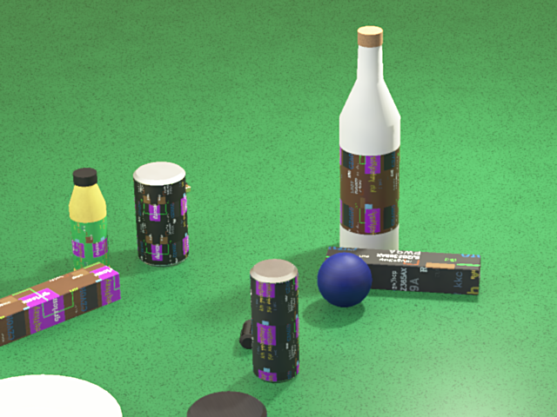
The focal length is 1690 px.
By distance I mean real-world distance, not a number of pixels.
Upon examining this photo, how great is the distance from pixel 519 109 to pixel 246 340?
840 mm

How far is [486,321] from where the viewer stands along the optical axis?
202.0 cm

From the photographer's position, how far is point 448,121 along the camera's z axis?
2.591 metres

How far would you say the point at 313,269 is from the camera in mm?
2151

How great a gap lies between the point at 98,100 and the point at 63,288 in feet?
2.345

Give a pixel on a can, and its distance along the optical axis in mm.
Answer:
(161, 214), 2129 mm

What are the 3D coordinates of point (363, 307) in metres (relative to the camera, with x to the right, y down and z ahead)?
(0.103, 0.121, 2.057)

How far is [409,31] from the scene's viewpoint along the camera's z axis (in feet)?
9.736

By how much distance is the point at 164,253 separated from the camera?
7.063ft

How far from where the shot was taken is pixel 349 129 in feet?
6.883

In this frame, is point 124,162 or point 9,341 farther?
point 124,162

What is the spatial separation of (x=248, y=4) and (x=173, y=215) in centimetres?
106.0

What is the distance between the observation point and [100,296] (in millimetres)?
2065

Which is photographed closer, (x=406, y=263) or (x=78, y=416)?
(x=78, y=416)

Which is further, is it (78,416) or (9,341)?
(9,341)

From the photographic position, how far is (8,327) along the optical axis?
1986 millimetres

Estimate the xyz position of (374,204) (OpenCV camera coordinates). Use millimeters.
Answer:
(121, -5, 2130)

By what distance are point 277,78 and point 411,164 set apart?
0.408 metres
